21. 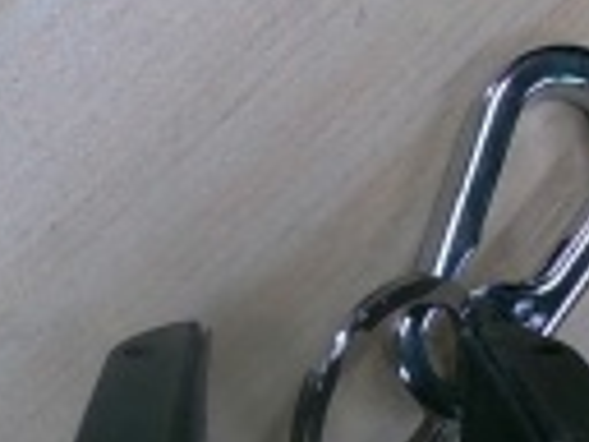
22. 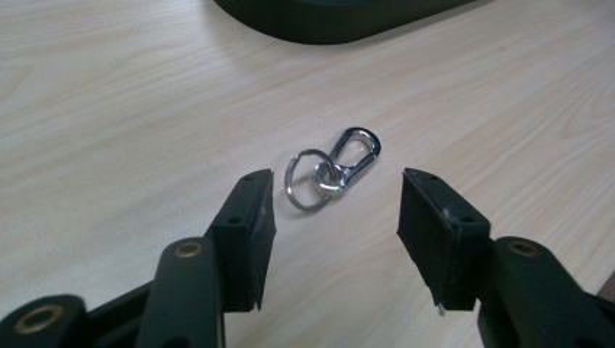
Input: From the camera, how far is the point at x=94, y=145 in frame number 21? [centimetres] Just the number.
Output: 11.8
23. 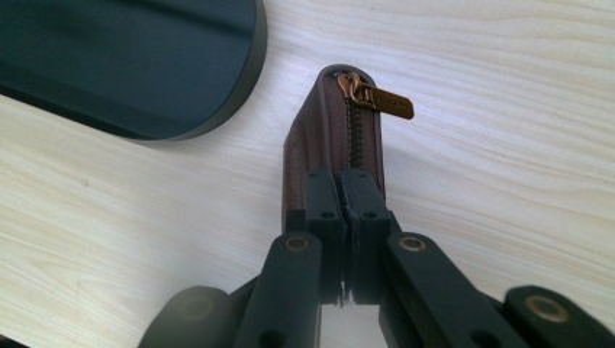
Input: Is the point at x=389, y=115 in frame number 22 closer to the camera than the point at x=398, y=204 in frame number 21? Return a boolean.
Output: False
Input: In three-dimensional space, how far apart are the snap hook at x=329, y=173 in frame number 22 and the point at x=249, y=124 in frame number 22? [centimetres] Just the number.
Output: 5.1
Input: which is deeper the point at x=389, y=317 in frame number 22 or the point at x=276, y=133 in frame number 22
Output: point at x=276, y=133 in frame number 22
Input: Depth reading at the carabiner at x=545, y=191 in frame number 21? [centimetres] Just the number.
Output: 12.9
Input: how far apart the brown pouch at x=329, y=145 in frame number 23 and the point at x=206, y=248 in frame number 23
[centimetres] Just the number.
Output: 15.1
